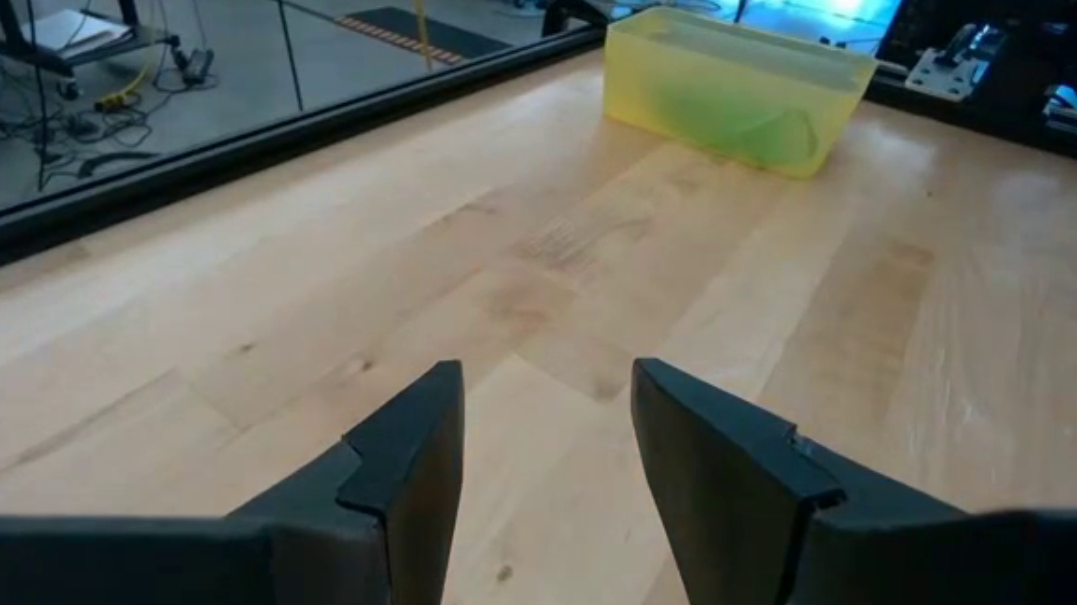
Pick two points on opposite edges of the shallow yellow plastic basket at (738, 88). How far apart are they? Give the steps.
Real span ≈ 17.3 cm
Edges: (604, 62), (846, 119)
Span in the image = √((846 - 604)² + (119 - 62)²) = 249 px
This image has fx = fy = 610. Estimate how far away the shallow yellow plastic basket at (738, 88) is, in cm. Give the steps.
Distance = focal length · real span / span in the image = 610 · 17.3 / 249 = 42.4 cm
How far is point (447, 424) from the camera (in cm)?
8.7
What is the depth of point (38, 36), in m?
2.387
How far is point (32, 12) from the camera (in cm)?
248.5
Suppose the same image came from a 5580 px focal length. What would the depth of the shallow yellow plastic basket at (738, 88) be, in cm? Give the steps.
Distance = focal length · real span / span in the image = 5580 · 17.3 / 249 = 387.7 cm
